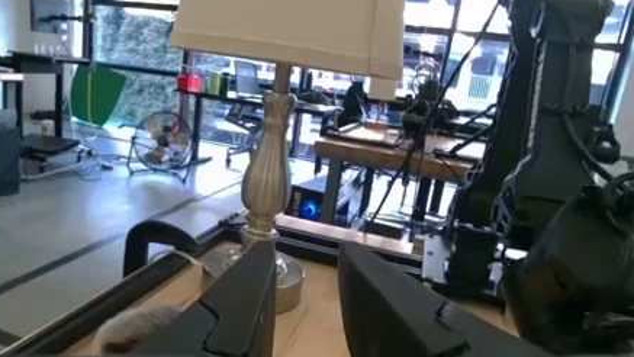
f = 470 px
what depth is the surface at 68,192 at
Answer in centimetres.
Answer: 346.6 cm.
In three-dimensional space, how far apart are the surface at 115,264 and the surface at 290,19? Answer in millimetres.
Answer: 2382 mm.
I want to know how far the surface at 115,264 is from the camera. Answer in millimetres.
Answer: 2447 mm.
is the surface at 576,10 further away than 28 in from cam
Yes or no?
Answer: No.
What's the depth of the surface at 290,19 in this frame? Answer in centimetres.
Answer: 41.0 cm.
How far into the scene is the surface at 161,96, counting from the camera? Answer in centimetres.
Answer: 486.8 cm.
